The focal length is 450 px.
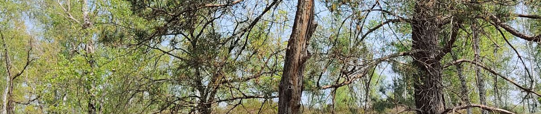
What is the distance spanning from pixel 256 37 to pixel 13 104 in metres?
17.9

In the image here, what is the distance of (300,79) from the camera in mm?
4686

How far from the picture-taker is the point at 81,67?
422 inches

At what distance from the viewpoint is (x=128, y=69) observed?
9.48 meters

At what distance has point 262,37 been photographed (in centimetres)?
642

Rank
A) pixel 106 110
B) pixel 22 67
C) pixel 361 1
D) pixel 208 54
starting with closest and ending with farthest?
pixel 361 1, pixel 208 54, pixel 106 110, pixel 22 67

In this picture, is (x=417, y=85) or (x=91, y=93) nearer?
(x=417, y=85)

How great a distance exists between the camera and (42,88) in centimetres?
1178

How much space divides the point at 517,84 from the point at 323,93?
7.22 feet

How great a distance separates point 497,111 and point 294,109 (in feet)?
7.92

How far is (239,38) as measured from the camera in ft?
20.0

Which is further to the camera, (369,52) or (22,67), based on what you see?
(22,67)

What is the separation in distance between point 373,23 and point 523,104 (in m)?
2.30

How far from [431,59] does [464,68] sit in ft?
2.94

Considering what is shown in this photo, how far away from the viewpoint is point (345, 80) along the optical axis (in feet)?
17.6

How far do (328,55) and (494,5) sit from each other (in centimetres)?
185

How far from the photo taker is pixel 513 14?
5.04 m

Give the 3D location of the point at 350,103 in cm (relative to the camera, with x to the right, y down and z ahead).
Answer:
(104, 61, 598)

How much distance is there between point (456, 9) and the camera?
4752mm

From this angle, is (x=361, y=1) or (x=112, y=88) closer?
(x=361, y=1)

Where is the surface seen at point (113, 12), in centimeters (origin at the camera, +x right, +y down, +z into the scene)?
(-380, -107, 1086)

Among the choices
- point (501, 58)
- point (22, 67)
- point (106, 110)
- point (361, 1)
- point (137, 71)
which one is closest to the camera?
point (361, 1)

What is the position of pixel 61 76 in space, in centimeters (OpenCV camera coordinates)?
(-504, 47, 1076)
